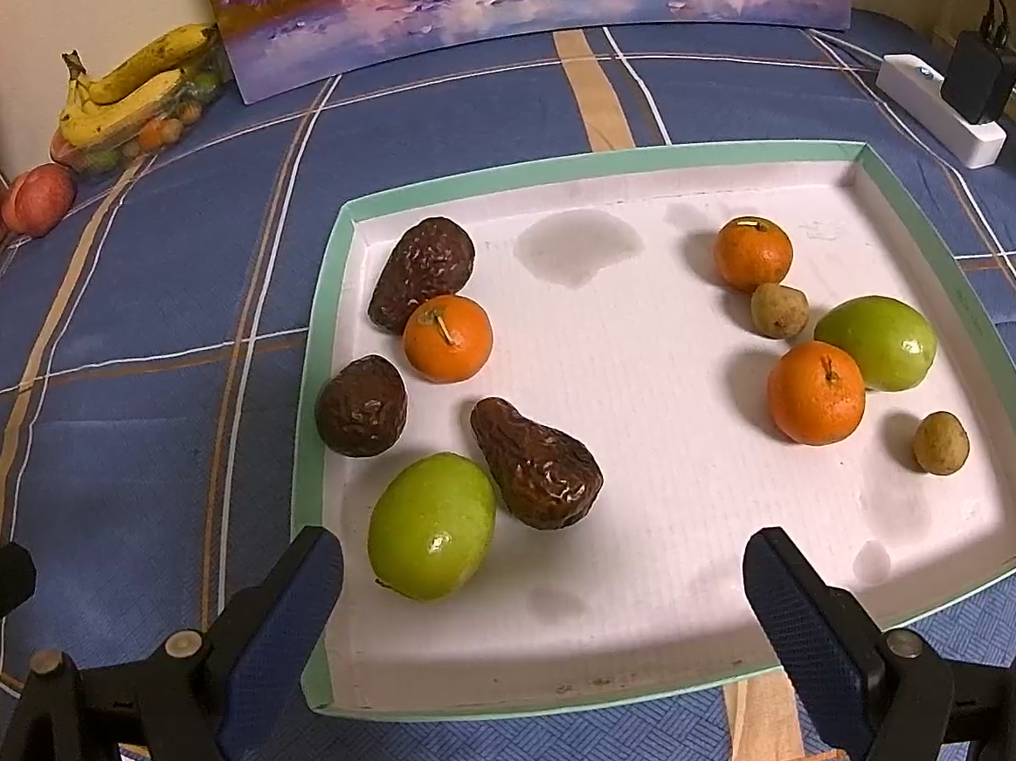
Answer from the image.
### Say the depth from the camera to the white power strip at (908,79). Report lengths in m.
0.296

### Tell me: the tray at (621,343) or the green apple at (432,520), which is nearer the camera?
green apple

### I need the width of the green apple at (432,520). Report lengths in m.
0.038

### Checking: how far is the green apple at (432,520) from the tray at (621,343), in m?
0.111

